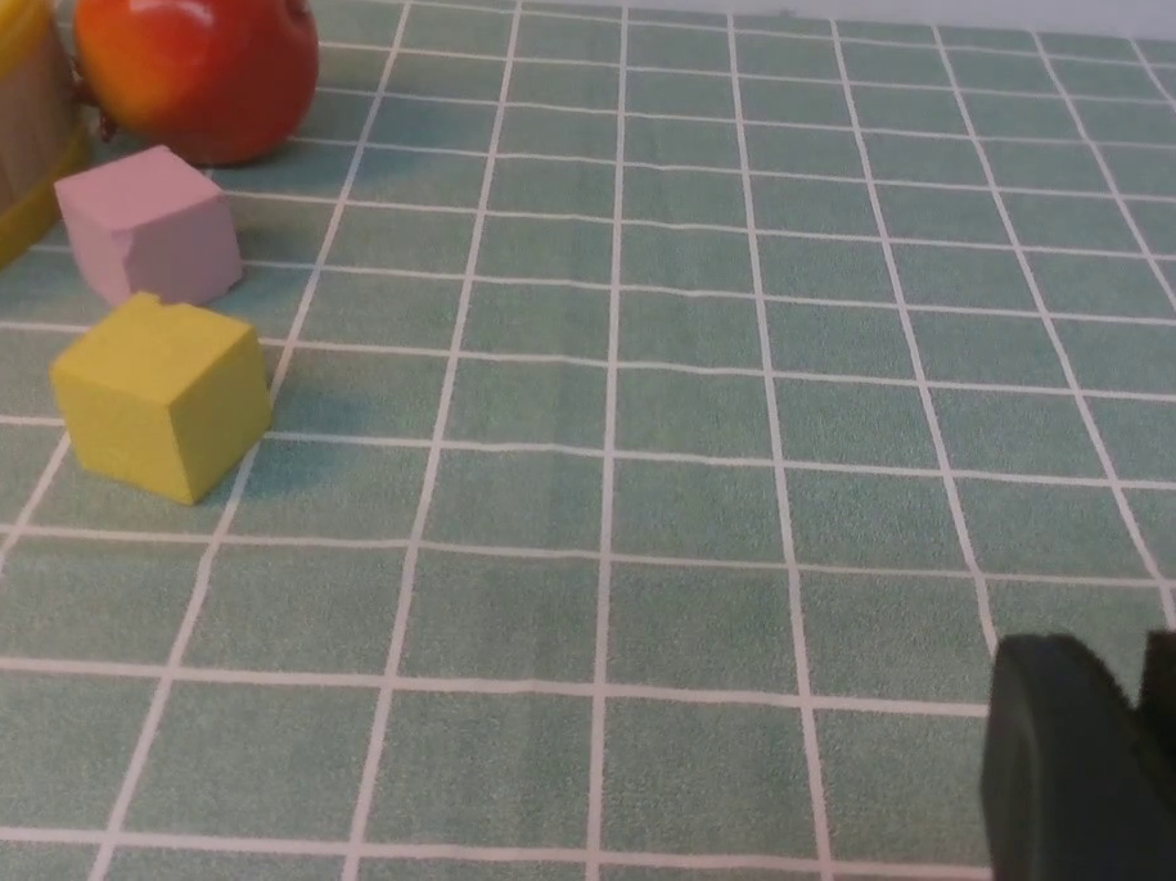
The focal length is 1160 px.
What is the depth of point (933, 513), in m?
0.316
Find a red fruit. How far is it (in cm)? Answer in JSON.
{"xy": [197, 44], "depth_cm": 37.0}
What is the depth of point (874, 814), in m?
0.249
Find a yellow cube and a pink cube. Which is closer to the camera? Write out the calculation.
Yellow cube: pixel (157, 378), depth: about 28.3 cm
Pink cube: pixel (145, 208), depth: about 33.6 cm
Compare the depths: 28.3 < 33.6
Answer: yellow cube
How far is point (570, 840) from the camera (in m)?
0.240
